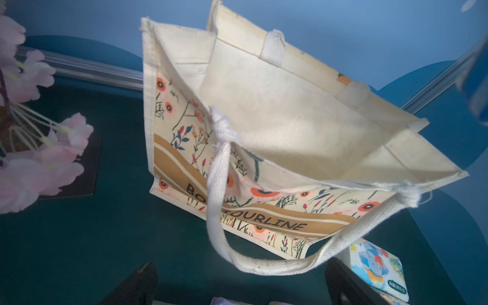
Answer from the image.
In the photo, the bag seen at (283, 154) is found to the right of the gripper.
The axial distance from the jaws to the bag is 24.5 cm.
